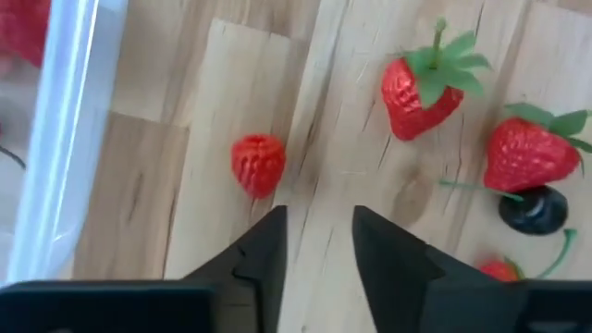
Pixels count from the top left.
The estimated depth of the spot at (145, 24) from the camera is 128 millimeters.
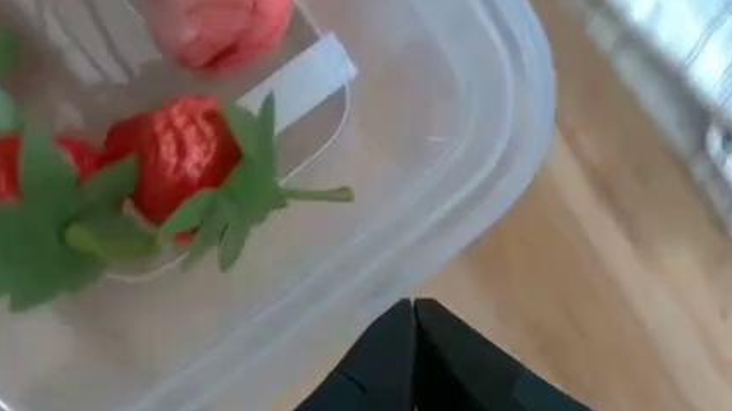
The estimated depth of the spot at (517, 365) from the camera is 76 millimeters.
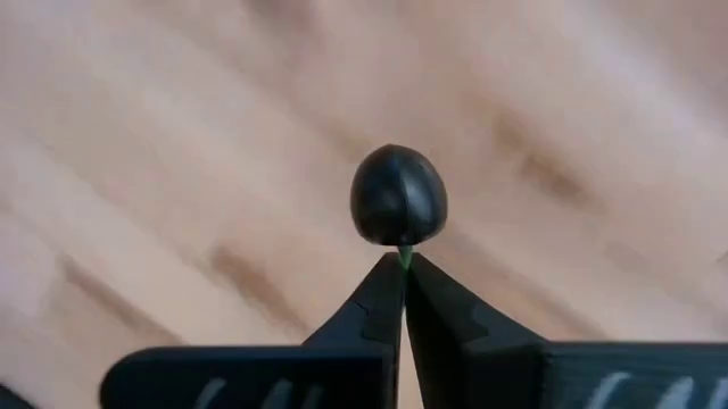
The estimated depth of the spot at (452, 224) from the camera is 152 millimeters.
